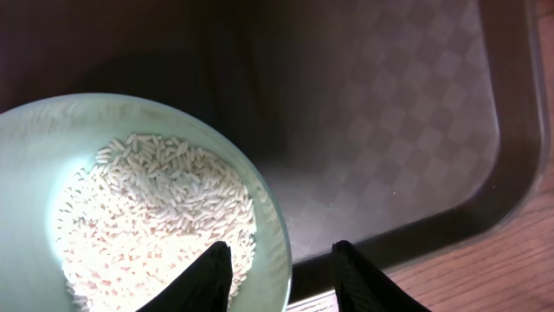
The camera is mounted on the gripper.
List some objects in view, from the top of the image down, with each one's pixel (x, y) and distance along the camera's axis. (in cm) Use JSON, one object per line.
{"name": "black plastic tray", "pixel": [196, 58], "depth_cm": 12.8}
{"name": "pale green bowl", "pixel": [43, 143], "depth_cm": 10.3}
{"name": "white rice", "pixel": [150, 205], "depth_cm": 12.2}

